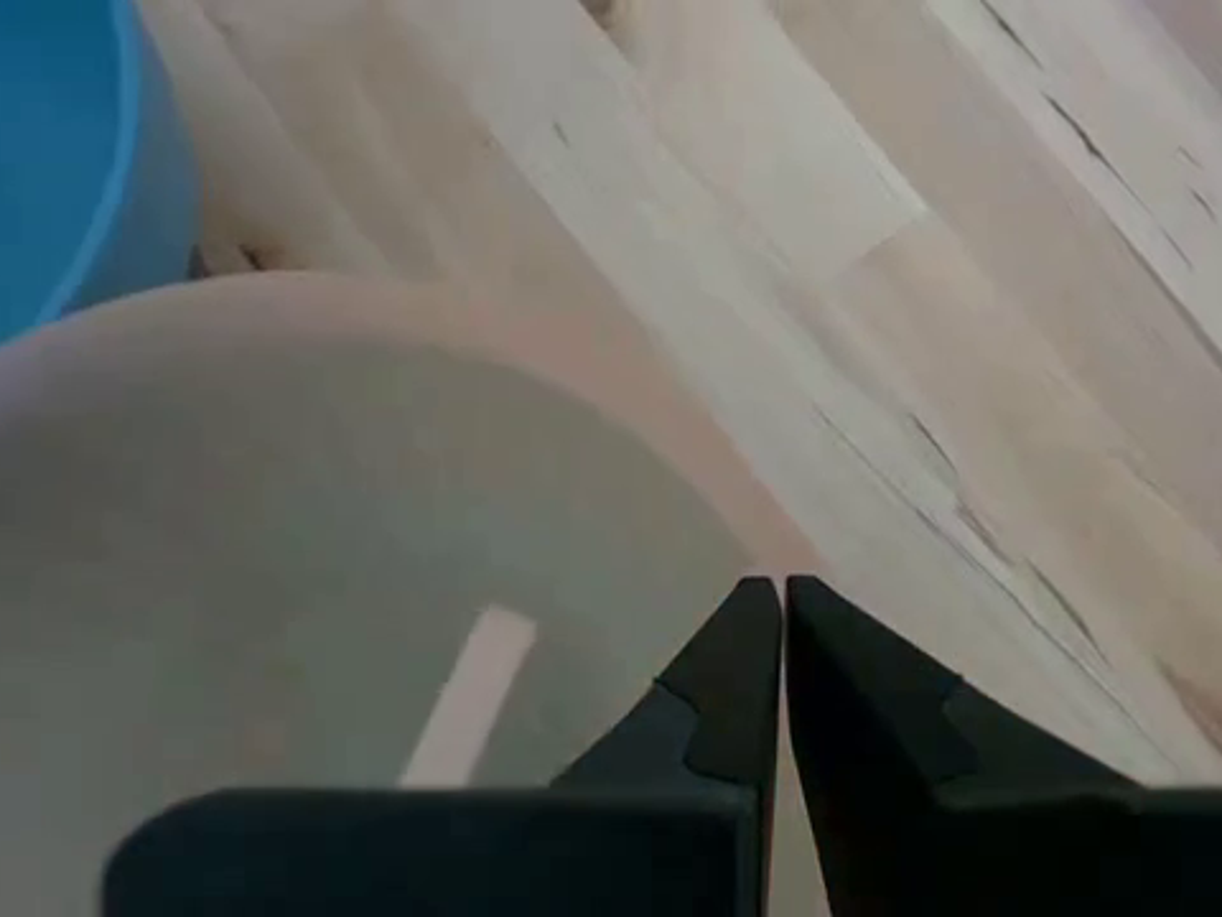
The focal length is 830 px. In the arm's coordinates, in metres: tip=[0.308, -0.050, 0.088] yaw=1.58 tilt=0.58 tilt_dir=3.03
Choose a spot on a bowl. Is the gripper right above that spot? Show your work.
Bowl: at (34, 149)
Going straight down, the gripper lands at: (709, 624)
Offset right in the picture: about -0.162 m
Offset up in the picture: about 0.109 m
Picture right, in the arm's axes = (cos(yaw), sin(yaw)) = (cos(1.58), sin(1.58)) = (-0.009, 1.000)
Picture up, in the arm's axes = (-sin(yaw), cos(yaw)) = (-1.000, -0.009)
Move = offset right * picture right + offset up * picture up = -0.162 * (-0.009, 1.000) + 0.109 * (-1.000, -0.009) = (-0.108, -0.163) m
Target = tip + move = (0.308, -0.050) + (-0.108, -0.163) = (0.200, -0.213) m
Length of the move = sqrt((-0.108)^2 + (-0.163)^2) = 0.196 m
Lined up (within 0.02 m)? 0.196 >= 0.02, so no
